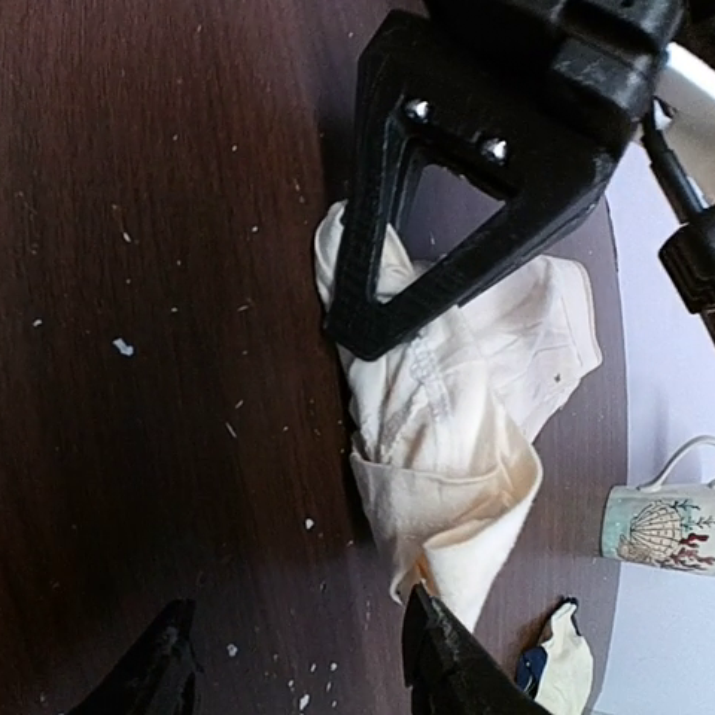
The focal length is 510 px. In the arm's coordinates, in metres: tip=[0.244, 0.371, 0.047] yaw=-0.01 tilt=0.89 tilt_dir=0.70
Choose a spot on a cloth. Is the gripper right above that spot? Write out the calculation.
Cloth: at (450, 410)
Going straight down, the gripper lands at: (218, 587)
Error right in the image ≈ 0.042 m
Error up in the image ≈ 0.043 m
Image right, in the arm's axes = (cos(yaw), sin(yaw)) = (cos(-0.01), sin(-0.01)) = (1.000, -0.010)
Image up, in the arm's axes = (-sin(yaw), cos(yaw)) = (0.010, 1.000)
Move = error right × image right + error up × image up = 0.042 × (1.000, -0.010) + 0.043 × (0.010, 1.000) = (0.042, 0.043) m
Goal = tip + move = (0.244, 0.371) + (0.042, 0.043) = (0.286, 0.414) m
Distance to move = √(0.042² + 0.043²) = 0.060 m
Lined up (within 0.02 m)? 0.060 ≥ 0.02, so no
